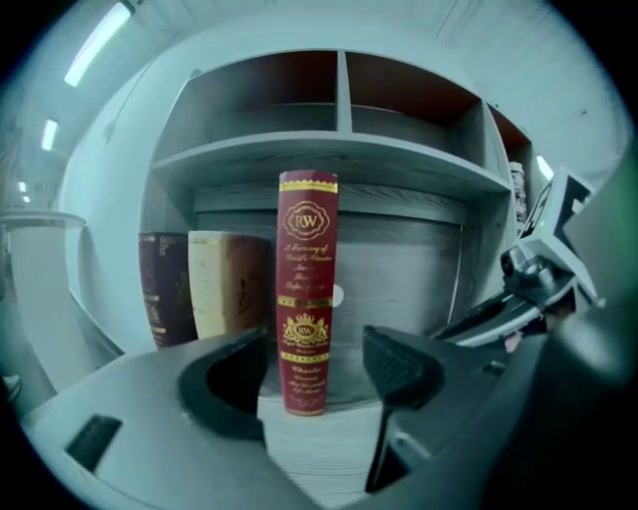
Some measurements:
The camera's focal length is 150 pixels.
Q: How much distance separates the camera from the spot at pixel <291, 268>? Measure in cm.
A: About 11.8cm from the camera.
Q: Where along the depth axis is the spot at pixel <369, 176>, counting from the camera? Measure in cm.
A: Depth: 21.9cm.
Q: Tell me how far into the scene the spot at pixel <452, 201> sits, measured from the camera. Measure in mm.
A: Estimated at 245mm.
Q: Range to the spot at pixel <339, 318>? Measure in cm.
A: It's 29.7cm away.
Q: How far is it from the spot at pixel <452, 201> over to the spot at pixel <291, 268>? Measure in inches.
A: I get 13.7in.
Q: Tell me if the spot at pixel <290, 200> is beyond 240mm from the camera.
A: no
